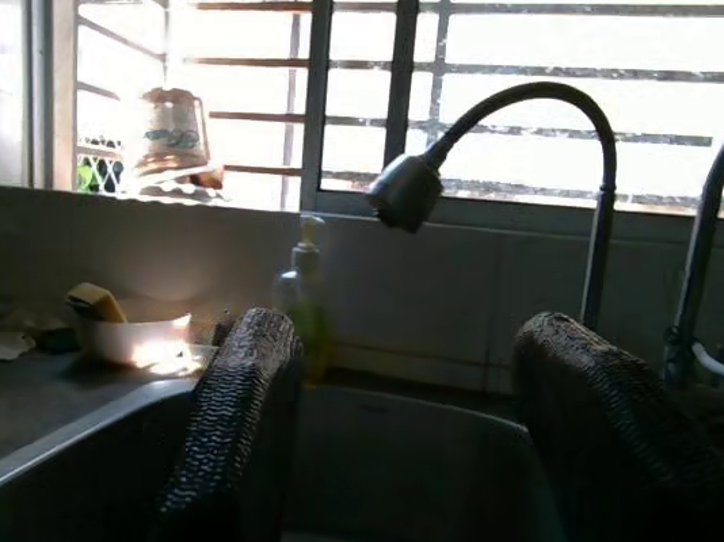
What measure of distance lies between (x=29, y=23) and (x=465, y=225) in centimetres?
72.8

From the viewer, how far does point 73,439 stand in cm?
44.3

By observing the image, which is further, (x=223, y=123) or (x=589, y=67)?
(x=223, y=123)

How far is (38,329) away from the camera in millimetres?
725

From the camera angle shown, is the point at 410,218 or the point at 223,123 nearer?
the point at 410,218

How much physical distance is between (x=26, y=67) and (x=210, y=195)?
0.327 m

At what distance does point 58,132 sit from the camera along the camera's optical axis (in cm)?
87.6

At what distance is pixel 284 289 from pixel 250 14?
0.536m

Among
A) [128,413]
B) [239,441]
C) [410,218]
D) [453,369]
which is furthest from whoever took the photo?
[453,369]

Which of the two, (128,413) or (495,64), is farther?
(495,64)

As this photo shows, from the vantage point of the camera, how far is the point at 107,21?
95.8 cm

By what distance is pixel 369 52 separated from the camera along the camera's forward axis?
73.8cm

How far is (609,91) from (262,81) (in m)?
0.537

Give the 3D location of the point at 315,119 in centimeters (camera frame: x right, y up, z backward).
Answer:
(-6.3, 20.4, -75.2)

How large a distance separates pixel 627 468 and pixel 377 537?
0.624 m

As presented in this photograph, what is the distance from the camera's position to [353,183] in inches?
29.98

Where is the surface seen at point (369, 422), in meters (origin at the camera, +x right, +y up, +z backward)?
(0.008, -0.172, -0.621)

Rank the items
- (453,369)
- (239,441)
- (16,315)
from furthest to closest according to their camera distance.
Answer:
(16,315) → (453,369) → (239,441)

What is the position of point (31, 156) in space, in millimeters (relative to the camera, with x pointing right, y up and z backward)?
(-509, 176, -850)

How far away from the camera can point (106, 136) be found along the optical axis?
3.173 feet

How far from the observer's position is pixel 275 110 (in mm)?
929

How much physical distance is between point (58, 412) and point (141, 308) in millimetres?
247

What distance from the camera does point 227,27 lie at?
3.049ft
